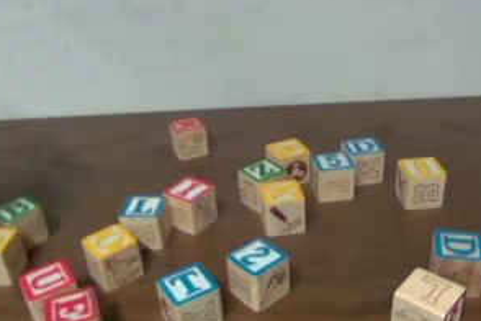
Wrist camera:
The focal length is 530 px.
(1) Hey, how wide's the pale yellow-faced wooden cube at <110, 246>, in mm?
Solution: It's about 39 mm across.
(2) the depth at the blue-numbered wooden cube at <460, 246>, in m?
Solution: 0.332 m, roughly.
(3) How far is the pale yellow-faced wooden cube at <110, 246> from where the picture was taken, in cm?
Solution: Maybe 36.0 cm.
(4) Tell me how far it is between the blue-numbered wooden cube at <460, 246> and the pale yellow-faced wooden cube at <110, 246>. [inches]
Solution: roughly 9.0 in
